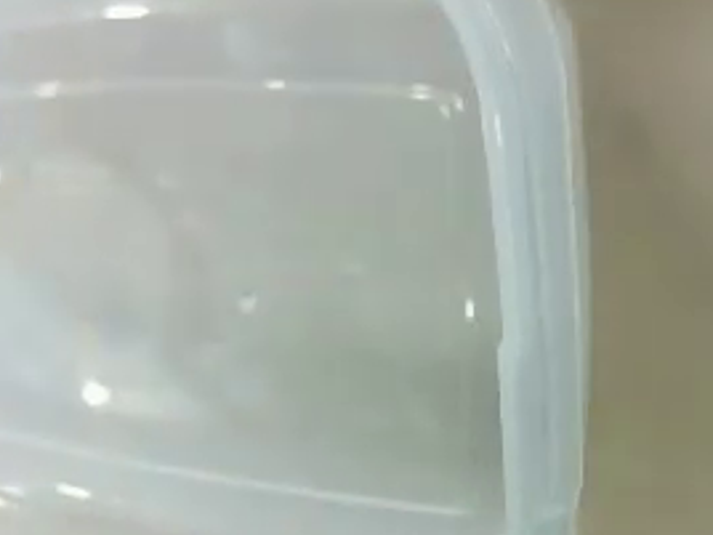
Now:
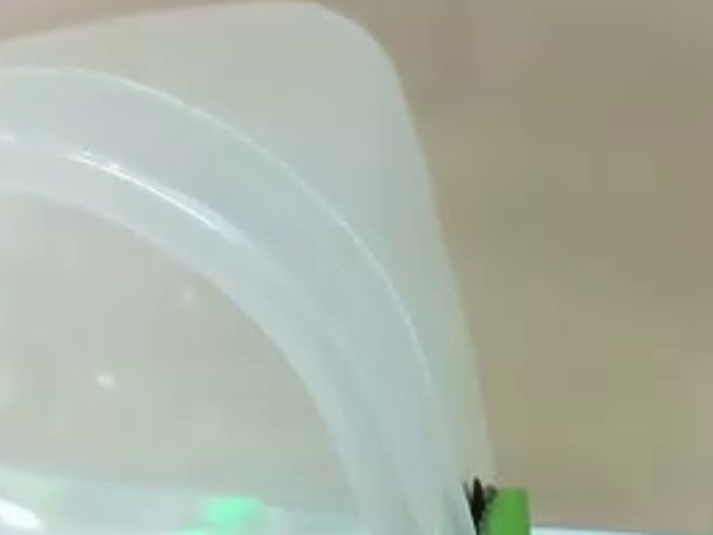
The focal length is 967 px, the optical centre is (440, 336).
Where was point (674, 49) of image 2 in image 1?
out of view
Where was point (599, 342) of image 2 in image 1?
out of view
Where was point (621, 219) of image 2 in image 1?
out of view
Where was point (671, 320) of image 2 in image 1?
out of view
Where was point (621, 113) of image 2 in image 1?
out of view
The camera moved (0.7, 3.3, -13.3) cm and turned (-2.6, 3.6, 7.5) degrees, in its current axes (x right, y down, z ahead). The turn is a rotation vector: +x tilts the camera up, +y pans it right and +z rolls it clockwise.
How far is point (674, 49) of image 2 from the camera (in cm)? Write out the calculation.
Match in image 1: out of view, so can't triangulate
Depth ≈ 30.3 cm
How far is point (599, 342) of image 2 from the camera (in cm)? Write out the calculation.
Match in image 1: out of view, so can't triangulate
Depth ≈ 35.9 cm
